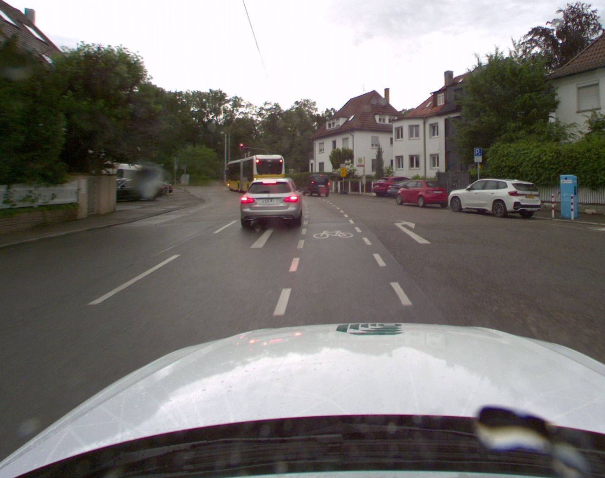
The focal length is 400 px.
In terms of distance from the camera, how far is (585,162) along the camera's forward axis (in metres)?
15.5

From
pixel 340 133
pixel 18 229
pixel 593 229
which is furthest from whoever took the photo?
pixel 340 133

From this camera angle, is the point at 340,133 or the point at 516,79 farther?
the point at 340,133

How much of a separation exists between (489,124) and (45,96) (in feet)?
66.9

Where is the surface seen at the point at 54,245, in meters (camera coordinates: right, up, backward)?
(-5.69, -0.05, -10.54)

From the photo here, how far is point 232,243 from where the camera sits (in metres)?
8.85

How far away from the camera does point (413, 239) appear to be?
869 cm

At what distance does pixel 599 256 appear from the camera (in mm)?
6530

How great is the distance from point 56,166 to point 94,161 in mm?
3591

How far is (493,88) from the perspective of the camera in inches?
847

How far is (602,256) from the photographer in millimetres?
6506

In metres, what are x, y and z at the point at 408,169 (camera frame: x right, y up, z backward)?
(11.05, 7.02, -39.40)

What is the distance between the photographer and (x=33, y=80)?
539 inches

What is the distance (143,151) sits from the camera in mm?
18432

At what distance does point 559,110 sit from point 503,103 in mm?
3911

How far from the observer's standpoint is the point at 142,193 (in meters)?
28.1

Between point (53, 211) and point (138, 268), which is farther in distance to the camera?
point (53, 211)

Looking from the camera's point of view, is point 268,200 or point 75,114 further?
point 75,114

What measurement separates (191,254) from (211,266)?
118 centimetres

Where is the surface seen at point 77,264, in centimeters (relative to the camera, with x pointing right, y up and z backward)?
(-373, -35, -764)

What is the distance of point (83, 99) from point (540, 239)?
1672 cm

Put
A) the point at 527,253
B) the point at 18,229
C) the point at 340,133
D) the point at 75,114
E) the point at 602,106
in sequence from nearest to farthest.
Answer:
the point at 527,253, the point at 18,229, the point at 75,114, the point at 602,106, the point at 340,133

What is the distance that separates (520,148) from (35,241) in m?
20.0
